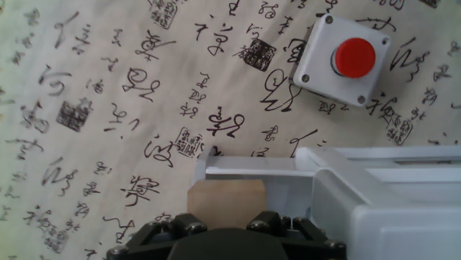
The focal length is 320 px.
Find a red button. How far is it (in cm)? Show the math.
Pixel: (355, 55)
Edges: (335, 57), (375, 57)
Apparent size = 375 - 335 = 40 px
Physical size ≈ 3.2 cm
Distance from the camera = focal length * physical size / apparent size = 320 * 3.2 / 40 = 25.6 cm
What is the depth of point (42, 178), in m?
0.374
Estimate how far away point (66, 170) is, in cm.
37.2
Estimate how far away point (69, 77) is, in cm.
35.9
